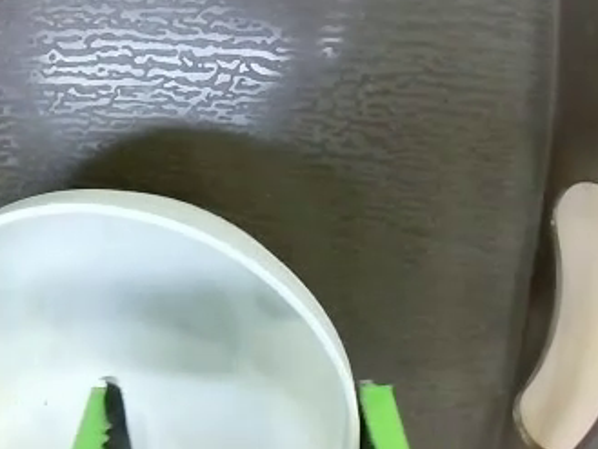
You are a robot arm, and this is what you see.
less depth (the spot at 57,49 vs the handle cutout at 586,324): The spot at 57,49.
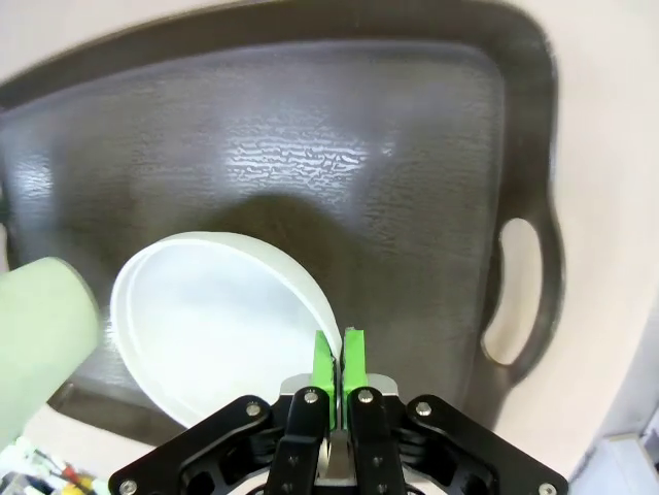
less depth (the spot at 535,128 vs the spot at 595,442): The spot at 535,128.
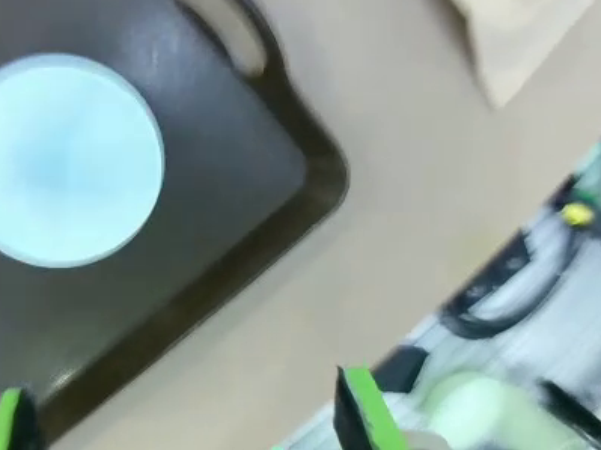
less depth (the blue bowl at 57,160 vs the tray at 214,139): The blue bowl.
